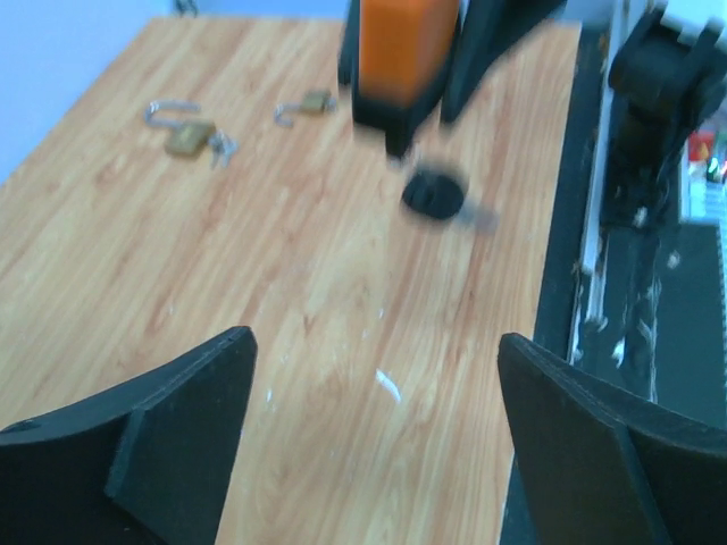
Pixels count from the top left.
**What's the camera's distance to the spot at (174, 375)?**
10.4 cm

**How far does the spot at (529, 287) lie from the point of view of this shot?**
45.1 cm

**depth of the spot at (475, 336)**
43.3 cm

**Who's farther from the camera here, the spot at (318, 418) or the spot at (545, 224)?**
the spot at (545, 224)

**Is the spot at (556, 221) at less than 90 cm from the camera?**
yes

**So how far away from us is the spot at (2, 259) in this picture?**
58.6 cm

**What is the distance between the spot at (2, 259) and the spot at (174, 375), measured point to point?**
62.2 cm

**How far is the spot at (529, 287) to the spot at (556, 221)?**
8.7 cm

